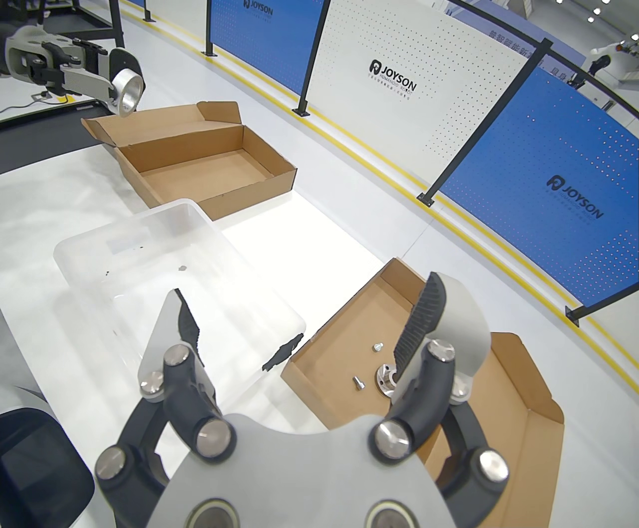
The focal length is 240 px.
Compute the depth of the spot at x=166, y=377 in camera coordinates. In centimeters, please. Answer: Around 7.6 centimeters
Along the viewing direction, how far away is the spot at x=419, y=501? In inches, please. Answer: Around 1.9 inches
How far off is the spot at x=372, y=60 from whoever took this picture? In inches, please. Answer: Around 65.0 inches
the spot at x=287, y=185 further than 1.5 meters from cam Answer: Nope
